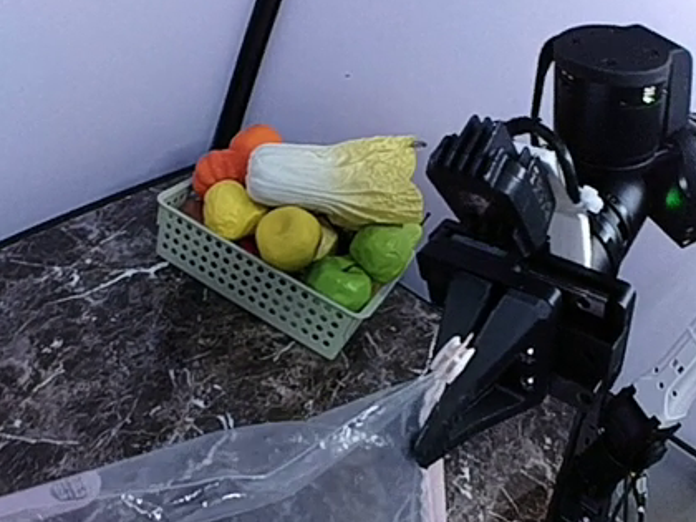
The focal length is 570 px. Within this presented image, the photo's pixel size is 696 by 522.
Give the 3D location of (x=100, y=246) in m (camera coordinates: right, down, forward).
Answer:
(-0.315, -0.023, 0.679)

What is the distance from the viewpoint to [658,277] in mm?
732

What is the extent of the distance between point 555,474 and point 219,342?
1.435 feet

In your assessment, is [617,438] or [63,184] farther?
[63,184]

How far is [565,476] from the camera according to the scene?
633mm

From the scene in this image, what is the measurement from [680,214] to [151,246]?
0.620m

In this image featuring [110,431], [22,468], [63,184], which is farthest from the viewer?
[63,184]

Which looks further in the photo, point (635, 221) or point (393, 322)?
point (393, 322)

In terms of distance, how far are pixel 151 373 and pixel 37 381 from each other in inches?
4.71

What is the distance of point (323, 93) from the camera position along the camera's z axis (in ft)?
2.897

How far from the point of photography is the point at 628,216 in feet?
0.897

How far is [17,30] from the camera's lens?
0.510 metres

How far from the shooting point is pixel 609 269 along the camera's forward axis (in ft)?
0.861

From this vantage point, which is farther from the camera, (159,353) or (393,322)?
(393,322)

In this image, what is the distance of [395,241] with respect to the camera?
2.138ft

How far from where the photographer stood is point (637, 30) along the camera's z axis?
9.82 inches

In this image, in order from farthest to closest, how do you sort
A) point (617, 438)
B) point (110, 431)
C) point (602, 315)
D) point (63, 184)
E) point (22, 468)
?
point (63, 184)
point (617, 438)
point (110, 431)
point (22, 468)
point (602, 315)

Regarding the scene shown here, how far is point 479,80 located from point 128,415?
0.620m

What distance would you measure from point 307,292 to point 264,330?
8.3cm

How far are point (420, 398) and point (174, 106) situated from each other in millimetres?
741

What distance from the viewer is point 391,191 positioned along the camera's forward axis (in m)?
0.621

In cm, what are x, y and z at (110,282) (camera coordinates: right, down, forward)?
(-28.2, 2.2, 63.6)

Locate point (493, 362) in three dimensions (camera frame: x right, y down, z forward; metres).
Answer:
(0.058, 0.040, 0.219)
